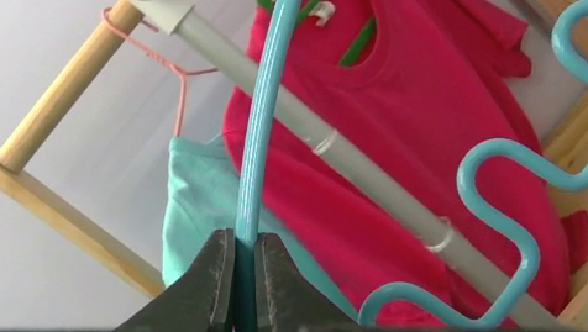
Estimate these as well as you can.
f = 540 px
How far is it from the point at [353, 43] over to the point at [62, 282], in cm? -> 45.3 centimeters.
Depth reading at the point at [6, 119], in cm? -> 60.4 centimeters.
Along the viewing direction, how far away is the point at [324, 220], in cm? -> 42.7 centimeters.
Depth of the point at [218, 146] from the viewer, in cm? -> 45.8 centimeters.
